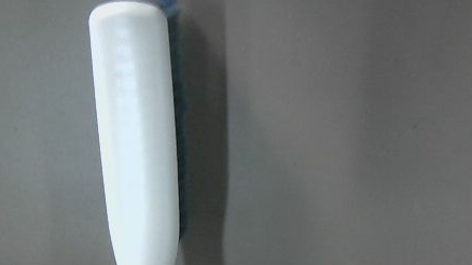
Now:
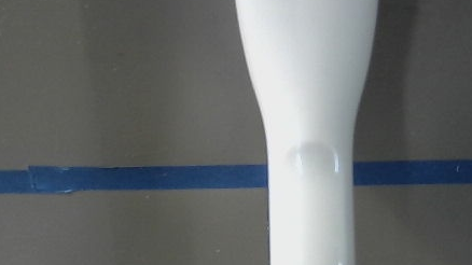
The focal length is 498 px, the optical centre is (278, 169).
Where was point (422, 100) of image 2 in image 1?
[243, 264]
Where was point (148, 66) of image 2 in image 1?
[81, 228]
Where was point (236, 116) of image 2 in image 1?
hidden
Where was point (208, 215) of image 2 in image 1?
out of view
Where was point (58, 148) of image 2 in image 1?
out of view
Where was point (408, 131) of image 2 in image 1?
out of view
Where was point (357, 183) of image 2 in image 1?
out of view
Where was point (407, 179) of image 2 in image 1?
out of view
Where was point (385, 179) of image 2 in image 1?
out of view
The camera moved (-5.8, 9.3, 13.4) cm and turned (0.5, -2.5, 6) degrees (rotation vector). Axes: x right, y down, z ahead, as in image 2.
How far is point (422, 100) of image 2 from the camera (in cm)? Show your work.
Match in image 1: (243, 264)
Lens distortion: small
Corrected for the turn = (243, 264) rotated by (-0.5, 2.5, -6) degrees = (275, 270)
Parallax in y = 270 - 100 = 170 px
Pixels from centre = 270 - 169 = 101 px
Depth = (focal length * move down - pixels from centre * move ahead) / parallax = (498 * 9.3 - 101 * 13.4) / 170 = (4631.4 - 1353.4) / 170 = 3278 / 170 = 19.3 cm
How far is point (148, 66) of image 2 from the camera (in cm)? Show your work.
Match in image 1: (81, 228)
Lens distortion: small
Corrected for the turn = (81, 228) rotated by (-0.5, 2.5, -6) degrees = (113, 250)
Parallax in y = 250 - 66 = 184 px
Pixels from centre = 250 - 169 = 81 px
Depth = (focal length * move down - pixels from centre * move ahead) / parallax = (498 * 9.3 - 81 * 13.4) / 184 = (4631.4 - 1085.4) / 184 = 3546 / 184 = 19.3 cm
